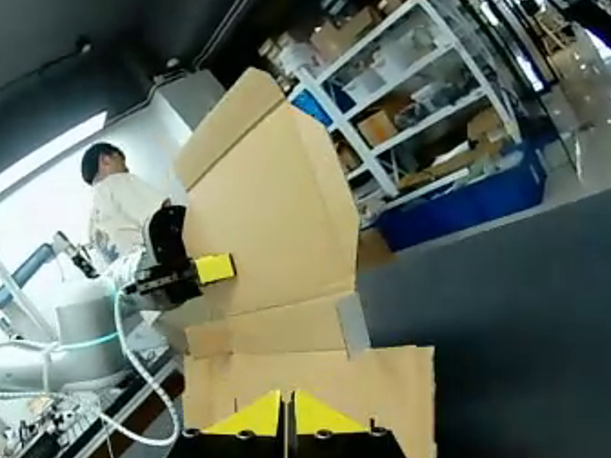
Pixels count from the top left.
How far is the surface at (559, 424) from where the picture was taken (cm)? Digits only. 19.4
Guess how far the flat box @ (342, 378) is from the lens. Give it in cm. Digits only. 25.5
Between the raised panel @ (277, 206) and the surface at (559, 424), what's the distance (cm)? Digits only. 26.2
How much more depth does the surface at (150, 11) have than the raised panel @ (277, 206) (cm)? Digits only. 300.2
